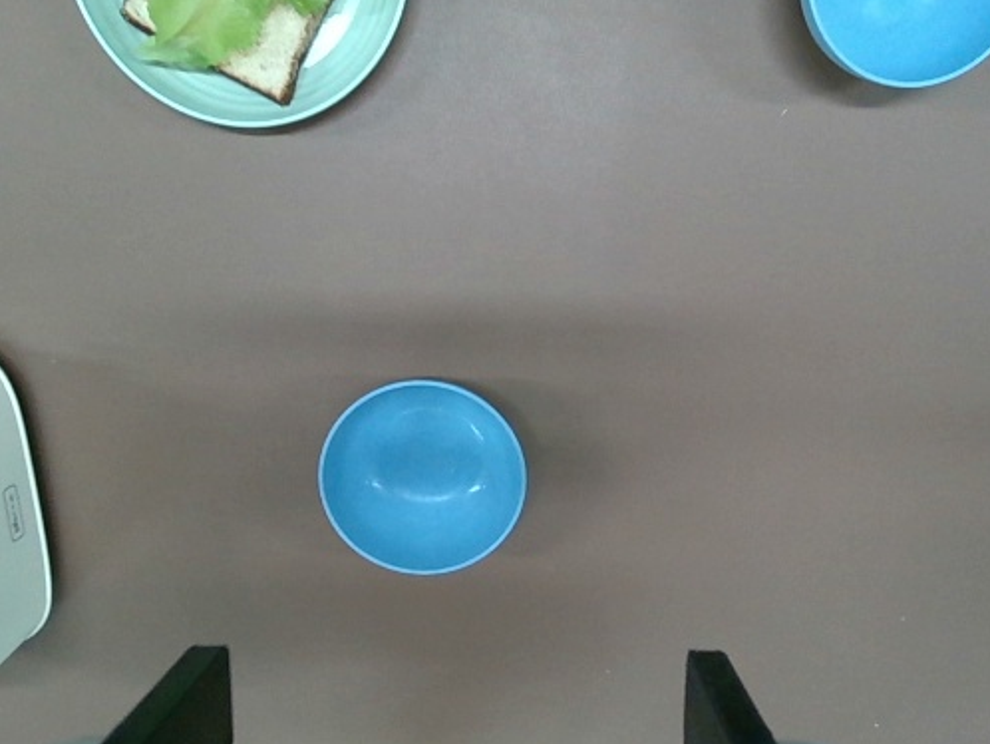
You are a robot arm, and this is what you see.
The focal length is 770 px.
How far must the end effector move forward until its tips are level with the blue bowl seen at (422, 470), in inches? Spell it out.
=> fifteen inches
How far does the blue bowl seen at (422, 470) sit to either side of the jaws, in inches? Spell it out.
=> left by two inches
